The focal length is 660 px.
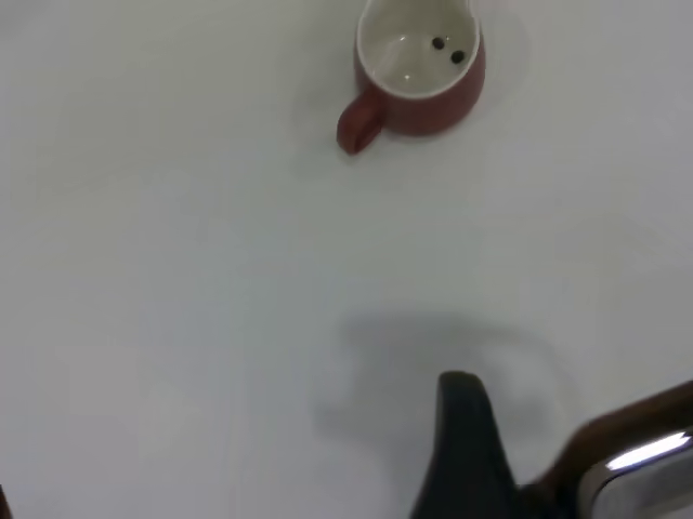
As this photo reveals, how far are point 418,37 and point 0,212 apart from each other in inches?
14.34

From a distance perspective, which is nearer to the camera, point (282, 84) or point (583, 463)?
point (583, 463)

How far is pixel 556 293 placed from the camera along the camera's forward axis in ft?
1.570

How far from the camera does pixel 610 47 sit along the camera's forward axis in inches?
19.36

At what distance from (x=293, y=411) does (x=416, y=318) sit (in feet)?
0.381

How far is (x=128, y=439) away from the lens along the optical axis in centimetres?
51.8

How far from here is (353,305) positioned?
0.501 meters

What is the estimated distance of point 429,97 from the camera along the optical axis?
1.388 ft

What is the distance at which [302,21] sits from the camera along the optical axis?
0.528 meters

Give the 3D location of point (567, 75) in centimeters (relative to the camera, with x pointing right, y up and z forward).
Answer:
(15.8, 14.3, 49.4)

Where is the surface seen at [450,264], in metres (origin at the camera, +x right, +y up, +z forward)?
(0.072, 0.002, 0.493)

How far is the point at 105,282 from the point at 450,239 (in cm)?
27.5

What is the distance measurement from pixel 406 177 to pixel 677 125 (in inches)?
7.68

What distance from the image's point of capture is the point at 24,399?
0.533 meters

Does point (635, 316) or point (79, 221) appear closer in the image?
point (635, 316)

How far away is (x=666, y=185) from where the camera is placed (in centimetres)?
47.5

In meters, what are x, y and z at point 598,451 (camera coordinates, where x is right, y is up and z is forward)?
(0.168, -0.127, 0.459)

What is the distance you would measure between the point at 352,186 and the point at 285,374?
0.153m

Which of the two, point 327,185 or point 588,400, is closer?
point 588,400

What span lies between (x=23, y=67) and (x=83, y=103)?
0.065 metres

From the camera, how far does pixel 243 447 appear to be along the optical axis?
0.504 meters
